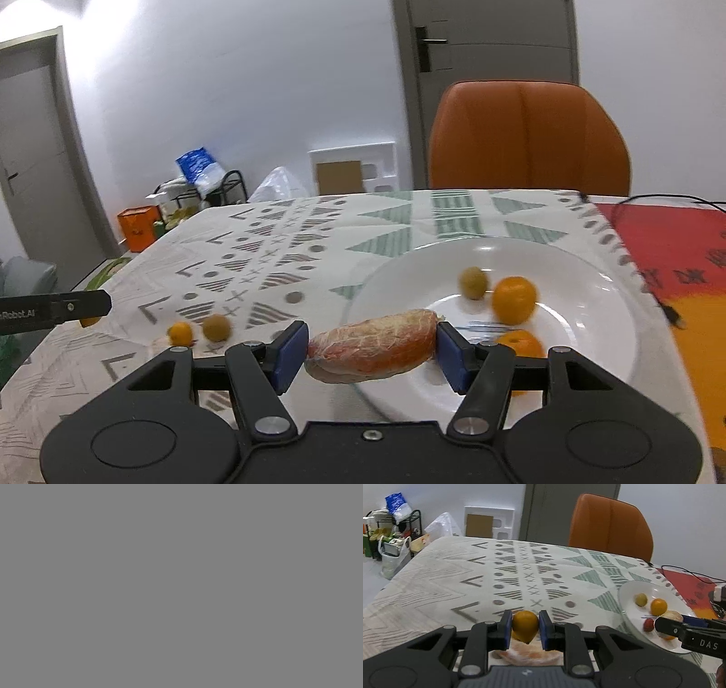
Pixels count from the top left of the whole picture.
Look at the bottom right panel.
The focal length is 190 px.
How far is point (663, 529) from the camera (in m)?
1.002
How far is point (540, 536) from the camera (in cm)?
177.1
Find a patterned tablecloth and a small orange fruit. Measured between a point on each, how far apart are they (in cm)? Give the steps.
Patterned tablecloth: pixel (477, 578), depth ≈ 35.5 cm
Small orange fruit: pixel (525, 624), depth ≈ 12.7 cm
Offset across the image ≈ 9.6 cm
Depth offset = 35.5 − 12.7 = 22.8 cm
Total distance = √(offset across the image² + depth offset²) = √(9.6² + 22.8²) = 24.7 cm
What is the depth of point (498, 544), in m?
0.500
